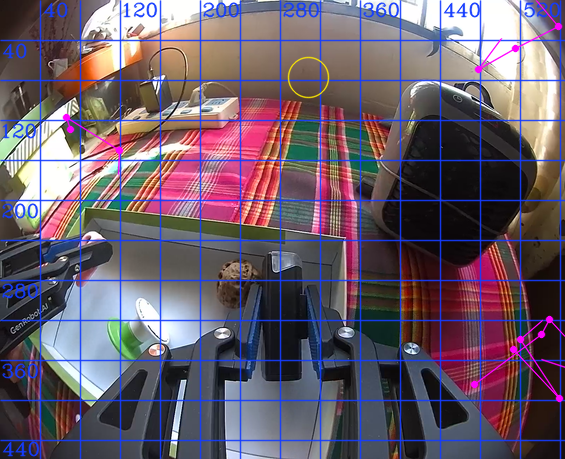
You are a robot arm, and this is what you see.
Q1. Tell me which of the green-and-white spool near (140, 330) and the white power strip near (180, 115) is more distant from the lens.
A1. the white power strip

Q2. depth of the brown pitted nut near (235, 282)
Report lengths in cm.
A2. 12.3 cm

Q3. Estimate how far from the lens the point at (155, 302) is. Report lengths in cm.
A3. 13.7 cm

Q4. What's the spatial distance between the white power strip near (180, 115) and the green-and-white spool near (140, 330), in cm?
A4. 31.2 cm

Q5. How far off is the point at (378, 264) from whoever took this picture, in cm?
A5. 15.8 cm

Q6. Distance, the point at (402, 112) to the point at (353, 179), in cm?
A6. 11.2 cm

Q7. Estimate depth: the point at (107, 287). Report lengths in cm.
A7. 14.0 cm

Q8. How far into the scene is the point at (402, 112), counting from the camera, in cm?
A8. 10.8 cm

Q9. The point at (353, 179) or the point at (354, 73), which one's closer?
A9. the point at (353, 179)

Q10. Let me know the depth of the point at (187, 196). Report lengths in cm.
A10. 20.0 cm

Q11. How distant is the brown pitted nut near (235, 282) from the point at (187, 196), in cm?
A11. 12.2 cm

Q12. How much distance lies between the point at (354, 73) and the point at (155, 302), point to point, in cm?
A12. 47.6 cm

